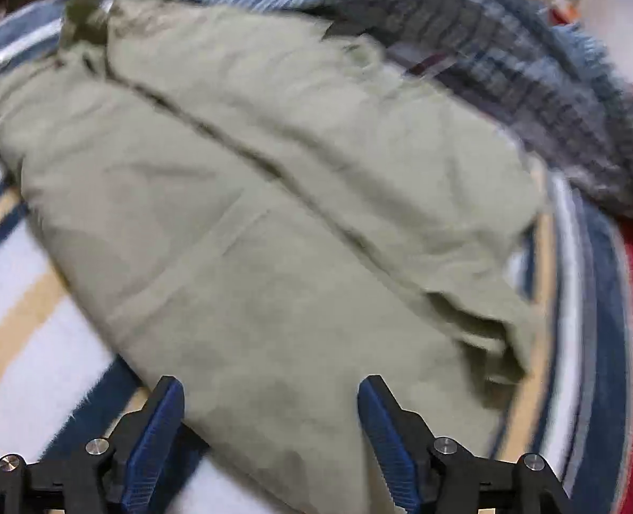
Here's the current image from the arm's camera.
The range from the camera to the garment located at (254, 209) is 17.5 centimeters.
The range from the camera to the spot at pixel (192, 473) is 11.0 centimeters.
In this image, the depth of the spot at pixel (238, 189) is roughly 18.2 centimeters.
For the spot at pixel (220, 86) versus the spot at pixel (200, 32), the deeper object is the spot at pixel (200, 32).
Weighing the spot at pixel (389, 313) against the spot at pixel (149, 326) for camera distance, the nearer is the spot at pixel (149, 326).
From where the picture was taken, the spot at pixel (9, 170) is about 16.6 centimeters away.
